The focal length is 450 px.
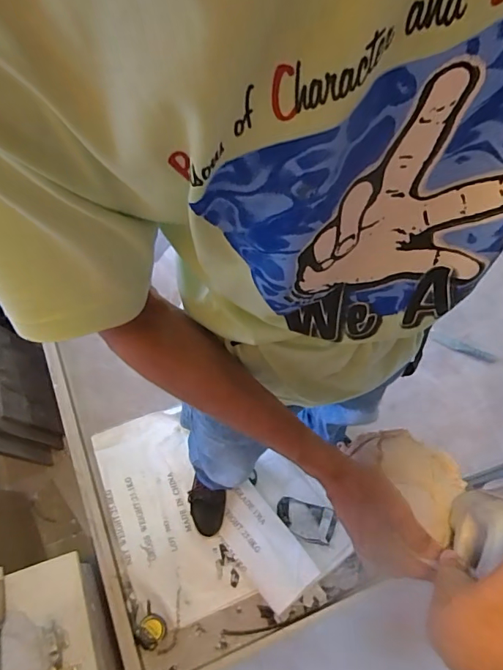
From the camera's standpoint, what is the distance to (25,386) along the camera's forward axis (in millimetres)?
1486

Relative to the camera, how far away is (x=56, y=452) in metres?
1.638

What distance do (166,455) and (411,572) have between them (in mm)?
959

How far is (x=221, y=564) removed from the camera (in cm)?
116.3

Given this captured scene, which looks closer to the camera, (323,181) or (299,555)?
(323,181)

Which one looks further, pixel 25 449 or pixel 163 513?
pixel 25 449

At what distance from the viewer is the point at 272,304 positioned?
325 mm

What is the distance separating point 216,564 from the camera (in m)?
1.162

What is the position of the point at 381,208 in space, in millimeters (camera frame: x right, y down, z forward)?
(75, -73, 267)

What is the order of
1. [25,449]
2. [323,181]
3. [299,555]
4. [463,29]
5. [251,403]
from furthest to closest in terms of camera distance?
[25,449]
[299,555]
[251,403]
[323,181]
[463,29]

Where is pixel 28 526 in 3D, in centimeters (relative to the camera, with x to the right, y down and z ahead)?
(-75.6, 65.1, 148.6)

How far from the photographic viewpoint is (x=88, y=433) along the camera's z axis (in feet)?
4.268

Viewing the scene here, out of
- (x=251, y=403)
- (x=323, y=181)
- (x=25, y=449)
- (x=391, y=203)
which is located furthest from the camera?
(x=25, y=449)

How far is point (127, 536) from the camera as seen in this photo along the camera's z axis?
1.183 m

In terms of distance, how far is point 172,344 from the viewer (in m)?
0.403

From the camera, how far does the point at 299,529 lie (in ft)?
3.927

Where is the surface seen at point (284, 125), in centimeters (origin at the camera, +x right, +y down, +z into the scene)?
(1.4, -8.8, 19.5)

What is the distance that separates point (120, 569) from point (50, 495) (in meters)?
0.601

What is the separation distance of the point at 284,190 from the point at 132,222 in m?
0.114

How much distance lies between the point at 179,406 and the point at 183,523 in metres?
0.338

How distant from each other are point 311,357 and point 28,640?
36.55 inches

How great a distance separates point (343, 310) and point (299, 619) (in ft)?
3.382

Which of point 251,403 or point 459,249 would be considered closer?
point 459,249
